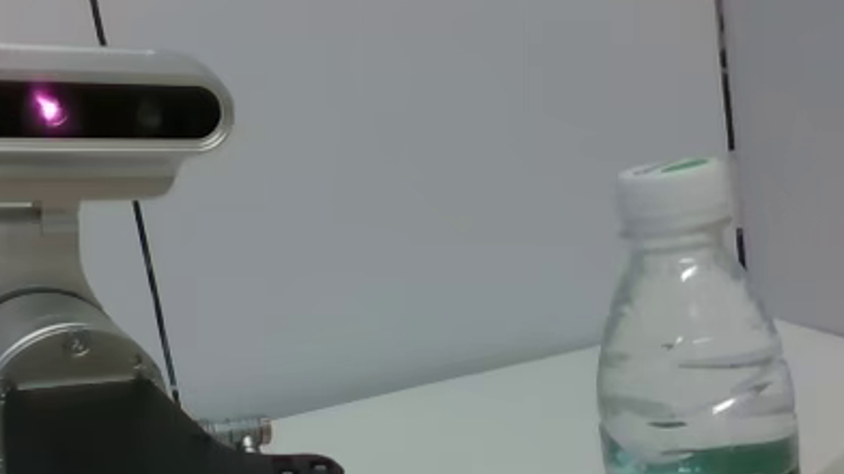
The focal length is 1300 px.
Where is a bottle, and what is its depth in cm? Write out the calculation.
Pixel: (694, 386)
Opposite edges: (605, 454), (796, 438)
Span in the image = sqrt((796 - 605)**2 + (454 - 438)**2) = 192 px
Actual span ~ 5.7 cm
Distance = focal length * actual span / span in the image = 1300 * 5.7 / 192 = 38.6 cm
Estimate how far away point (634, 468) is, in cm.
40.1
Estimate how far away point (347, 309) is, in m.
0.867
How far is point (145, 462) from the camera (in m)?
0.320
